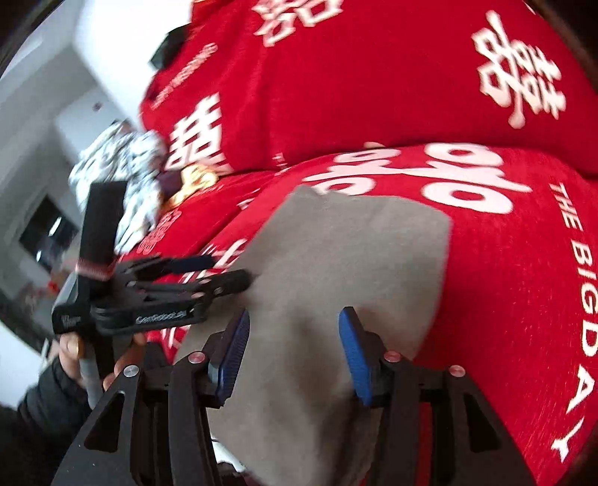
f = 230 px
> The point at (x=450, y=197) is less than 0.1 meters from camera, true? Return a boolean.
False
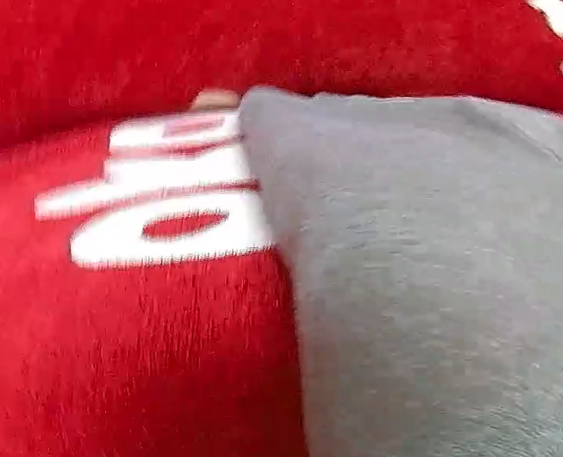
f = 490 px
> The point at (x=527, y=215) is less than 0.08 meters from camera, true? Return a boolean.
False
